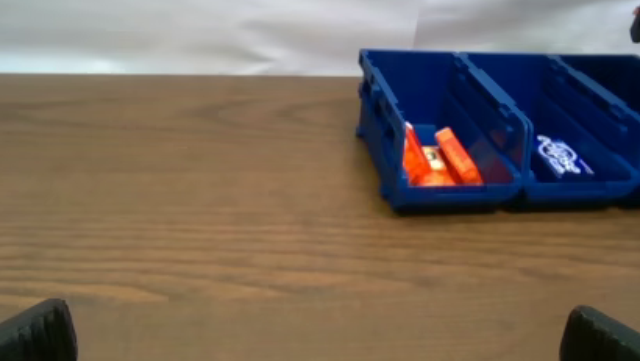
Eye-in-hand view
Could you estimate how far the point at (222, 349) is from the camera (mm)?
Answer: 297
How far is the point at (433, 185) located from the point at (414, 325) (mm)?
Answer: 114
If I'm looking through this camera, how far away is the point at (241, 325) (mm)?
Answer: 311
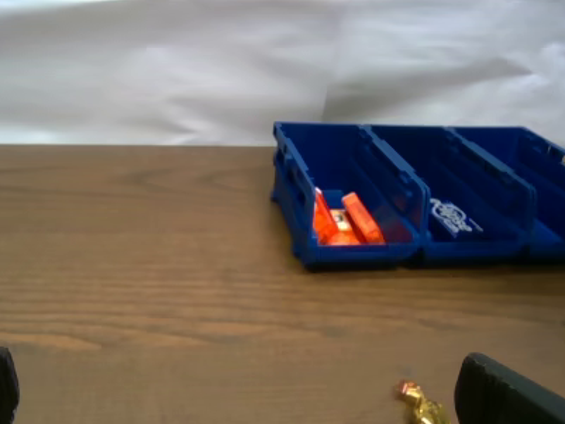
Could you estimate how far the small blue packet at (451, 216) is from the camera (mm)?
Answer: 468
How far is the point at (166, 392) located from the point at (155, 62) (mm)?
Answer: 408
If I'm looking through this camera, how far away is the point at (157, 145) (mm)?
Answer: 607
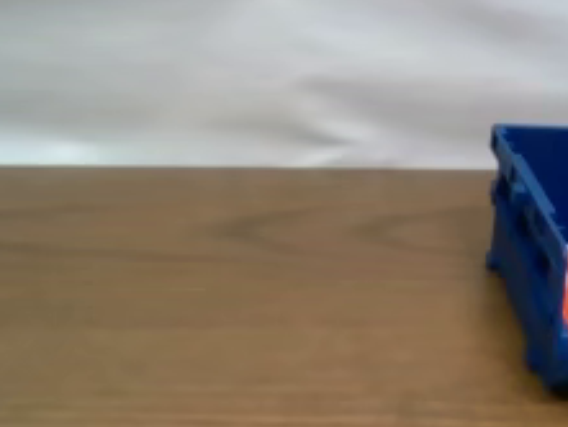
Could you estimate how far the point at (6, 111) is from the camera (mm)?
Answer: 627
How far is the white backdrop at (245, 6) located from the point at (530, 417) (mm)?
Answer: 343
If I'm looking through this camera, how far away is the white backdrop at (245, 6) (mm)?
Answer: 583
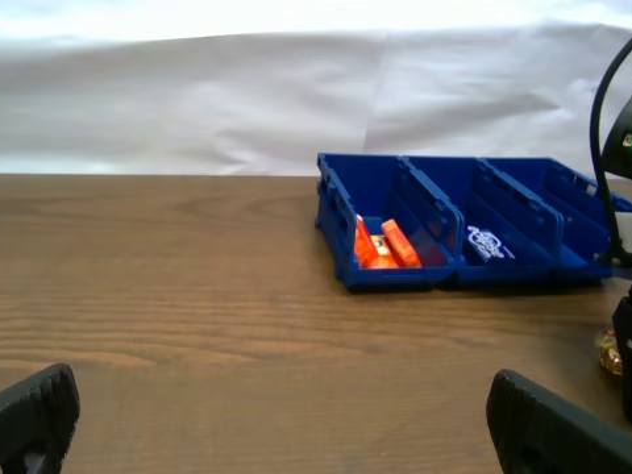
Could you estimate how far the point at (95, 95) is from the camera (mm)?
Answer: 526
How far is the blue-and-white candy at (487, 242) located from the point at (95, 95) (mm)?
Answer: 504
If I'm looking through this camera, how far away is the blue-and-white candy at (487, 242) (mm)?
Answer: 461
